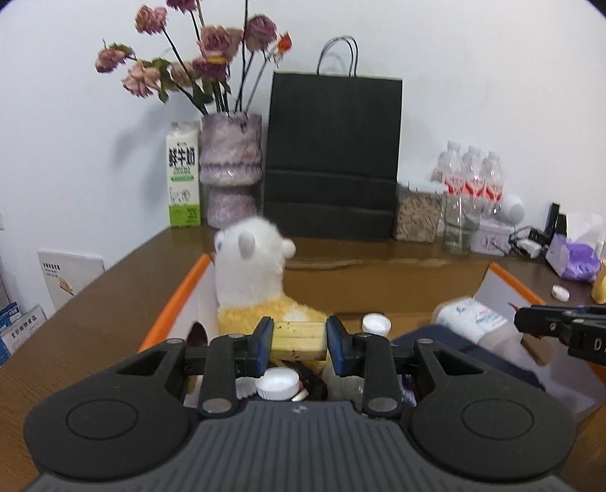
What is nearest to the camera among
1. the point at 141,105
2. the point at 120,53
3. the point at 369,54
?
the point at 120,53

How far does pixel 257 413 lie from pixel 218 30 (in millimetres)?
503

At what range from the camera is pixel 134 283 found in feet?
1.153

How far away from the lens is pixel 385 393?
64 millimetres

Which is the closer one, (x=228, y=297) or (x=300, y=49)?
(x=228, y=297)

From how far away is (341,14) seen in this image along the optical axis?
18.75 inches

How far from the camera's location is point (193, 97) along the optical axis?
46.3 centimetres

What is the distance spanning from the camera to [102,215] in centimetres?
70.8

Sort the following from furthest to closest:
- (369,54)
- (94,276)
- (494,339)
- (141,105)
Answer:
(94,276) → (141,105) → (369,54) → (494,339)

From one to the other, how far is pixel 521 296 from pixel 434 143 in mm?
470

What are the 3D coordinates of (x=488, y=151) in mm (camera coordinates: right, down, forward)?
(470, -256, 563)

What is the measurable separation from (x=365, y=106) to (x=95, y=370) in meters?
0.565

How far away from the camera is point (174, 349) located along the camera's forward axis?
88 millimetres

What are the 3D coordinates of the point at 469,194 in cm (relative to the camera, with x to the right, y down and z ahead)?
(38.9, -13.6, 56.0)

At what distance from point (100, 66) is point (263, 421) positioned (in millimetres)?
646

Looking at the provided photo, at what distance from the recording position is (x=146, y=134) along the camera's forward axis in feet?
2.013

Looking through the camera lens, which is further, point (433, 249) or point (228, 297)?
point (433, 249)

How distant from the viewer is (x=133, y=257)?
1.415 feet

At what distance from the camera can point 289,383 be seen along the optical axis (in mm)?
176

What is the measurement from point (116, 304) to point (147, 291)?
0.153 ft

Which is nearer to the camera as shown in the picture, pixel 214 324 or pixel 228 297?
pixel 228 297

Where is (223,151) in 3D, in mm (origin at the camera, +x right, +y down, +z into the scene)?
(-147, -194, 504)

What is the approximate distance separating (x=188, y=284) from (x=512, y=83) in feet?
2.762
